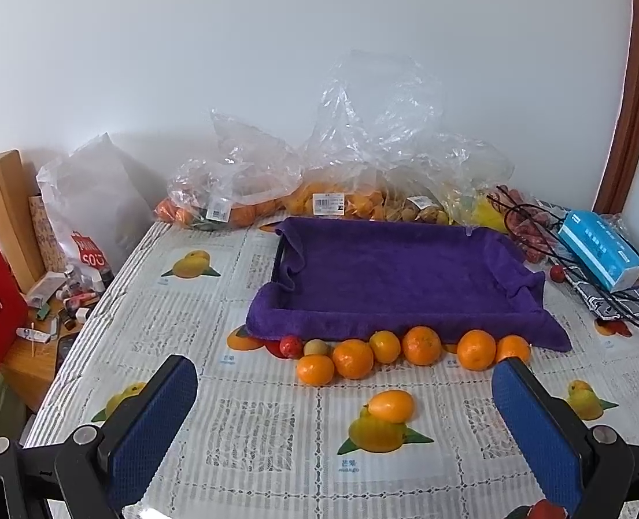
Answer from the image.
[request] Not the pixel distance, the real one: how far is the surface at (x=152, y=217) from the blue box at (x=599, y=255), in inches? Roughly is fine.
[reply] 32 inches.
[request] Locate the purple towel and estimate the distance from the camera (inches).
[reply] (x=397, y=278), 19 inches
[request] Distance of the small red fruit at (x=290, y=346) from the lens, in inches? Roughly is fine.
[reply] 14 inches.
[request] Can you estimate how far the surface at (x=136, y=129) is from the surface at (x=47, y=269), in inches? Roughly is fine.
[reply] 19 inches.
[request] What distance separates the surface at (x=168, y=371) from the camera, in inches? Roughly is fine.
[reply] 4 inches.
